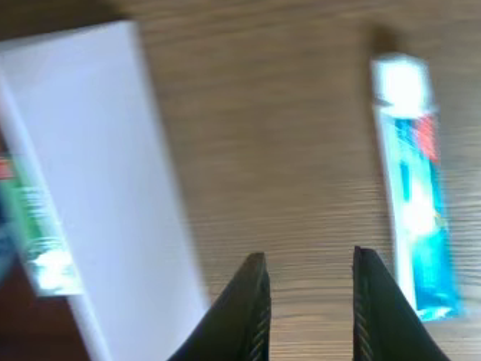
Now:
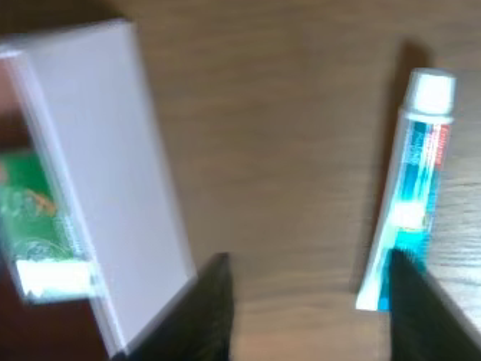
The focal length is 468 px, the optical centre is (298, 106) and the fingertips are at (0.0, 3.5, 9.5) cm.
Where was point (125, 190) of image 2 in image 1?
[117, 193]
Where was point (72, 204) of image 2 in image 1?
[49, 210]
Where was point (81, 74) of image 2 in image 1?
[65, 78]
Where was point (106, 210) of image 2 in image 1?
[91, 214]
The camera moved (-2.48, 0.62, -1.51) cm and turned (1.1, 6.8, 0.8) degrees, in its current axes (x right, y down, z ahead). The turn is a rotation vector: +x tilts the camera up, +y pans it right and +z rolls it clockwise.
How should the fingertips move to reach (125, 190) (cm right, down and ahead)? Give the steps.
Match in image 1: (117, 193)
Lens distortion: small
Without the rotation = (117, 193) rotated by (-1.1, -6.8, -0.8) degrees = (50, 211)
Disparity in x = 50 - 125 = -75 px
Pixels from centre = 50 - 298 = -248 px
Depth = (focal length × move right - pixels from centre × move ahead) / disparity = (468 × (-2.48) - (-248) × (-1.51)) / (-75) = (-1160.64 - 374.48) / (-75) = -1535.12 / (-75) = 20.5 cm
Right of the camera = (x - centre x) × depth / focal length = (125 - 298) × 20.5 / 468 = -7.6 cm
Down from the camera = (y - centre y) × depth / focal length = (190 - 106) × 20.5 / 468 = 3.7 cm
Offset = (right, down, depth) - fingertips = (-7.6, 3.7, 20.5) - (0.0, 3.5, 9.5) = (-7.6, 0.2, 11.0) cm
Would closing now pinch that exact spot? no
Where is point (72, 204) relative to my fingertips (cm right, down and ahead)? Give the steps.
Match in image 1: (49, 210)
Lens distortion: small
Without the rotation = (49, 210) rotated by (-1.1, -6.8, -0.8) degrees = (-27, 232)
Disparity in x = -27 - 72 = -99 px
Pixels from centre = -27 - 298 = -325 px
Depth = (focal length × move right - pixels from centre × move ahead) / disparity = (468 × (-2.48) - (-325) × (-1.51)) / (-99) = (-1160.64 - 490.75) / (-99) = -1651.39 / (-99) = 16.7 cm
Right of the camera = (x - centre x) × depth / focal length = (72 - 298) × 16.7 / 468 = -8.1 cm
Down from the camera = (y - centre y) × depth / focal length = (204 - 106) × 16.7 / 468 = 3.5 cm
Offset = (right, down, depth) - fingertips = (-8.1, 3.5, 16.7) - (0.0, 3.5, 9.5) = (-8.1, 0.0, 7.2) cm
Would closing now pinch that exact spot? no
